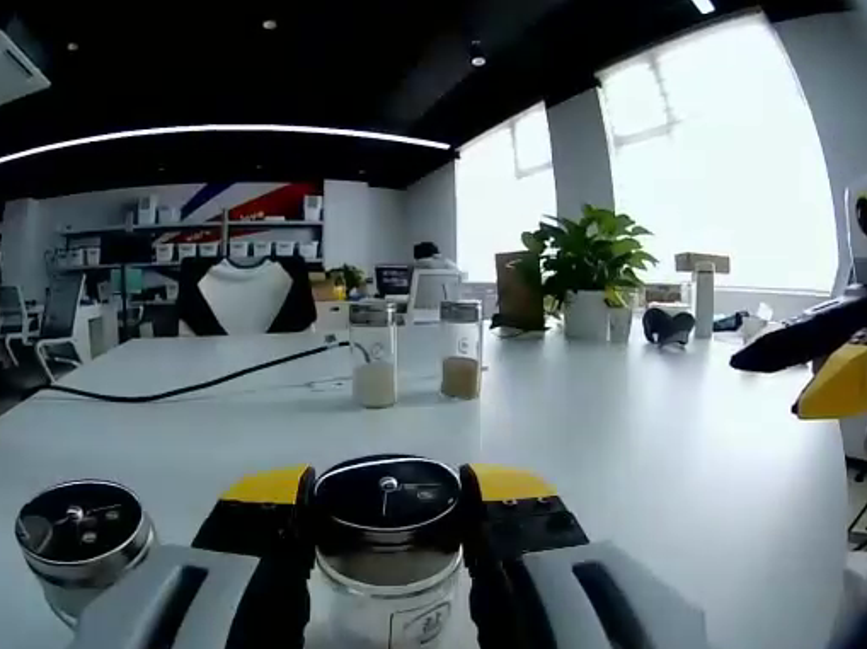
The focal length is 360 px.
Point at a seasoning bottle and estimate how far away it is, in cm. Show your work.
Position in the image: (373, 351)
Edges: (353, 354), (396, 354)
Apparent span = 396 - 353 = 43 px
Physical span: about 4.8 cm
Distance = focal length * physical span / apparent span = 360 * 4.8 / 43 = 40.2 cm
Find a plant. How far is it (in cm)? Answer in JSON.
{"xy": [593, 252], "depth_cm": 77.9}
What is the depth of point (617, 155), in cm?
216.1
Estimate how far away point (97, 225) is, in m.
3.875
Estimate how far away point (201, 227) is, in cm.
448.4
